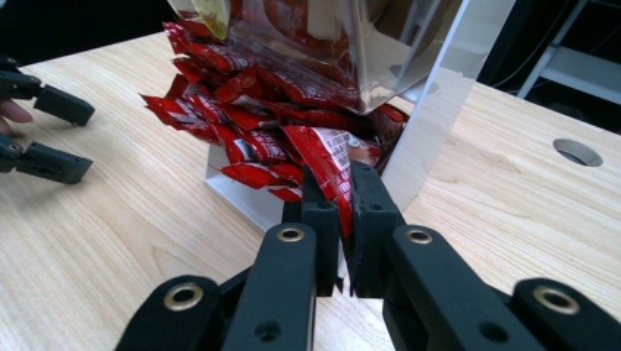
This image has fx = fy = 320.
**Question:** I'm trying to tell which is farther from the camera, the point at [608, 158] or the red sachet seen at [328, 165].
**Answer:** the point at [608, 158]

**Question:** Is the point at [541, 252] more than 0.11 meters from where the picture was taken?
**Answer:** yes

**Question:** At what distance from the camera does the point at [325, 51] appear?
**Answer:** 0.112 meters

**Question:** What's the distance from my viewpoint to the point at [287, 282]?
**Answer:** 0.059 meters

